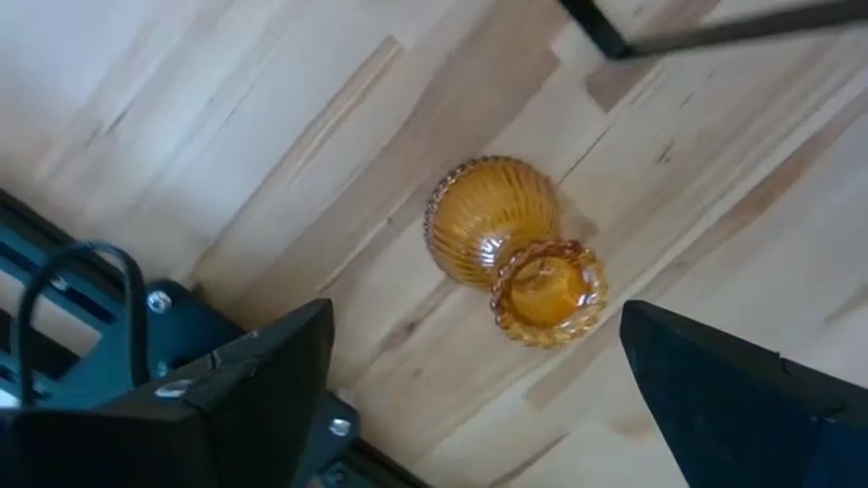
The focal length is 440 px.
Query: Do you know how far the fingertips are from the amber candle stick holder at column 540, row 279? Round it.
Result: About 4 centimeters
